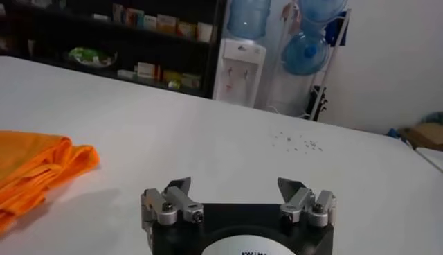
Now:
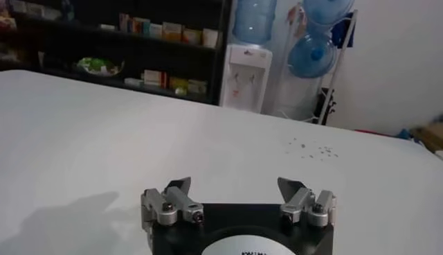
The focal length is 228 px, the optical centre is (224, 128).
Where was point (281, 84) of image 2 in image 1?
[274, 80]
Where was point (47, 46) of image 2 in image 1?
[37, 34]
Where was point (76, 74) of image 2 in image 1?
[67, 63]
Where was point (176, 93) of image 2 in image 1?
[169, 86]
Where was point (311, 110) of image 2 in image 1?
[303, 107]
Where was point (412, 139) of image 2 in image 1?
[400, 138]
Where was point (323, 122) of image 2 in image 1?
[315, 120]
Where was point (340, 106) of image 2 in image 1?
[331, 104]
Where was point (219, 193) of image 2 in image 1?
[207, 182]
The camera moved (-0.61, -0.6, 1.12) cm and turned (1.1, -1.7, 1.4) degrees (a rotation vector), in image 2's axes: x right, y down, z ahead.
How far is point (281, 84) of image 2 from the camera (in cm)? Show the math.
In image 1: (274, 80)
Lens distortion: small
Corrected for the turn = (274, 80) rotated by (-1.1, 1.7, -1.4) degrees = (280, 83)
Shift in x = 280 - 281 = -1 px, too small to triangulate
Depth: about 189.4 cm
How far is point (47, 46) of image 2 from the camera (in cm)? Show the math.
In image 1: (37, 34)
Lens distortion: small
Corrected for the turn = (37, 34) rotated by (-1.1, 1.7, -1.4) degrees = (47, 46)
Shift in x = 47 - 47 = 0 px, too small to triangulate
Depth: about 199.3 cm
